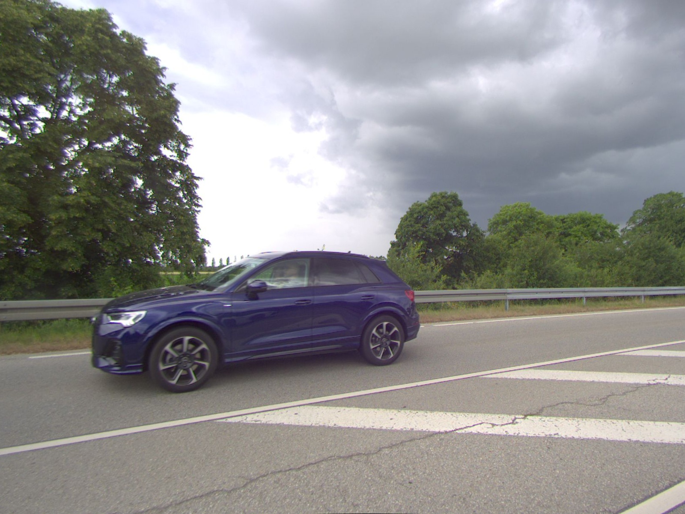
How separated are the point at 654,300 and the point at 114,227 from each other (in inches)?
742

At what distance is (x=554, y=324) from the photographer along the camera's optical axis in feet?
31.9

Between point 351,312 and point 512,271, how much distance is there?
12.7 metres

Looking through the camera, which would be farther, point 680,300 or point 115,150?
point 680,300

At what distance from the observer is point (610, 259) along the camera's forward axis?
20264mm

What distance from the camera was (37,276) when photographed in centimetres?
1094

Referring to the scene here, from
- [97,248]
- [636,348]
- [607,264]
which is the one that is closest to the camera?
[636,348]

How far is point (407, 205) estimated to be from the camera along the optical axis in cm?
4059

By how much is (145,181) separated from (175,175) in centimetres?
98

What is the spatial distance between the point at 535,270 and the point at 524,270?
0.62m

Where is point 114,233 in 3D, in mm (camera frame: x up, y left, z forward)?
(573, 5749, 11090)

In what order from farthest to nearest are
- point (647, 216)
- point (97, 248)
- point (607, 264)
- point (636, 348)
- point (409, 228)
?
point (647, 216)
point (409, 228)
point (607, 264)
point (97, 248)
point (636, 348)

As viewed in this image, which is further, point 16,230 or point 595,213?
point 595,213

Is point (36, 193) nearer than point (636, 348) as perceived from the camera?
No

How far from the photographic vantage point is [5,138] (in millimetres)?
11921

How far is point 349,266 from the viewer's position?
626cm

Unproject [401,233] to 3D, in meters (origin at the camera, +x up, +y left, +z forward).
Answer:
(2.16, -5.69, 39.89)

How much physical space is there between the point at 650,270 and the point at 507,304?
12.1 meters

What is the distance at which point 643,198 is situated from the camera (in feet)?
210

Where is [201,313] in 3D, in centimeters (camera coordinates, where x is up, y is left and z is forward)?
(-64, 164, 507)

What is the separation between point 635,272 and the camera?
1953cm

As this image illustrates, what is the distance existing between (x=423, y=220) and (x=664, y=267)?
2168 centimetres

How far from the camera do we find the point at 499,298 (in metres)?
12.7
